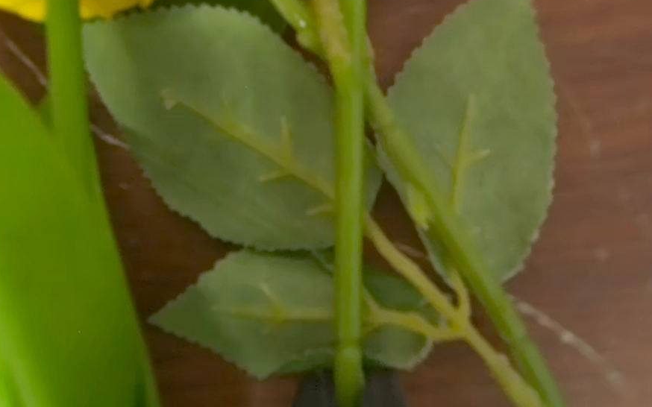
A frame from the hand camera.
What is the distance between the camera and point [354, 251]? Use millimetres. Somewhere near 91 mm.
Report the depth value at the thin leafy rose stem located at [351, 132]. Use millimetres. 88 mm from the camera.
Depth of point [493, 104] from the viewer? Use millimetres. It's about 97 mm away.
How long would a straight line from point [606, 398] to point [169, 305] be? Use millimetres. approx 89 mm
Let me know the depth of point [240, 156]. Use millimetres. It's 95 mm away.
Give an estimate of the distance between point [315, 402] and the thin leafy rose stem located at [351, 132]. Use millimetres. It comes to 43 mm.
